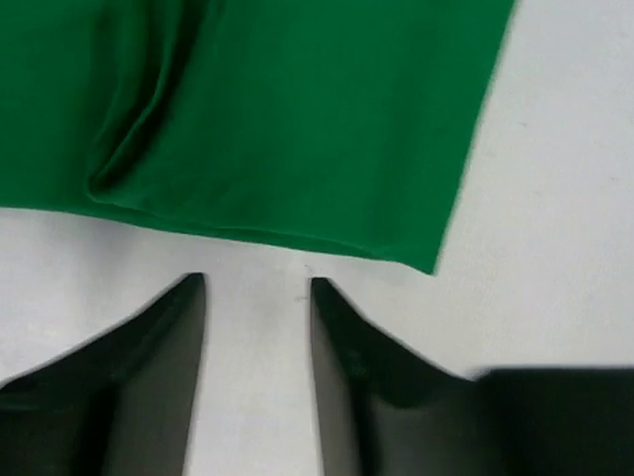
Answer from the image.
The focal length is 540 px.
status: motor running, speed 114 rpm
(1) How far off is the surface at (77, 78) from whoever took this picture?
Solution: 21.1 cm
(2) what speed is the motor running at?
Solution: 114 rpm
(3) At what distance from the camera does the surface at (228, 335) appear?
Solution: 26.5 cm
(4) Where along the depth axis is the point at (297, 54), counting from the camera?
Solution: 23.4 cm
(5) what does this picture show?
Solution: it shows a green cloth on a white surface with a dark gripper's two fingers in front of it.
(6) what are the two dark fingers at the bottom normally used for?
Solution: they're used for gripping and picking things up.
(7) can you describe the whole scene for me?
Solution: a piece of green fabric lies on a plain white surface, with a fold running through its left side. two dark, blurry gripper fingers reach in from the bottom of the view, just short of the fabric's edge.
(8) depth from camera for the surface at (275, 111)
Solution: 23.6 cm
